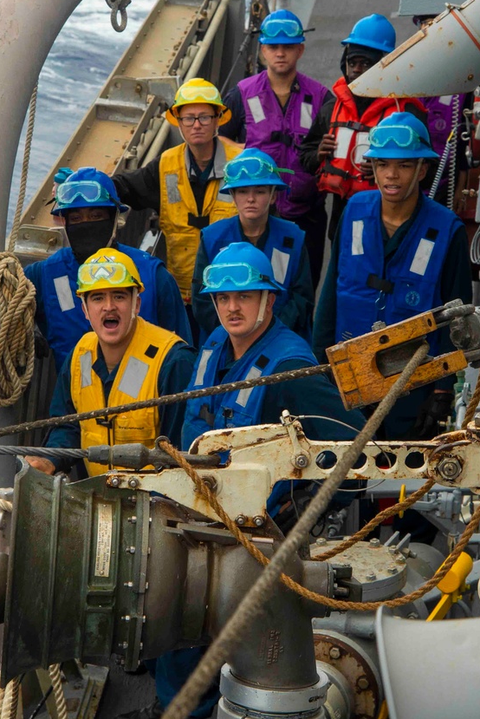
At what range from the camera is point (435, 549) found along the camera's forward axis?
397cm

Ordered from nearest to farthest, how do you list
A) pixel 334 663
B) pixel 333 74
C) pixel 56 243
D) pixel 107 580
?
1. pixel 107 580
2. pixel 334 663
3. pixel 56 243
4. pixel 333 74

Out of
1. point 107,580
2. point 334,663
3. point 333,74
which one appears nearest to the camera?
point 107,580

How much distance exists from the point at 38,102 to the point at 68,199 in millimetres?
12866

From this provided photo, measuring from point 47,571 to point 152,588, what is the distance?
0.20m

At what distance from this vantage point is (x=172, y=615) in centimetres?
226

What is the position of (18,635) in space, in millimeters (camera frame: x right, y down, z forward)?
(-381, 473, 2110)

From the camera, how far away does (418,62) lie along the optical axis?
2507 mm

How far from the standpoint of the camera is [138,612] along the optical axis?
7.18ft

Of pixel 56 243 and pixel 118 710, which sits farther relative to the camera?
pixel 56 243

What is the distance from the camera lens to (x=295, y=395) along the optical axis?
3460mm

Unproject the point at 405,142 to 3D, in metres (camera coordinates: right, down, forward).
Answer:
(0.54, -0.71, 4.03)

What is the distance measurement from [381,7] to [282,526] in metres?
7.65

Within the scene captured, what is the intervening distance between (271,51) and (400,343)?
132 inches

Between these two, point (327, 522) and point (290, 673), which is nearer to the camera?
point (290, 673)

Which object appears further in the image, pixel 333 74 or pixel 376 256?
pixel 333 74

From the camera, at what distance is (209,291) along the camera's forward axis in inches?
138

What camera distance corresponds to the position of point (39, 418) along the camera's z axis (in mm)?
4716

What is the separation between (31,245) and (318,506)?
3615 mm

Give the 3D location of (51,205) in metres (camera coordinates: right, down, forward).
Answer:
(-0.84, -0.68, 5.43)

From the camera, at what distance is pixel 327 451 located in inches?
105

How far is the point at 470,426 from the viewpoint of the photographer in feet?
8.49

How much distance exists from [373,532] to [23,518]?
235cm
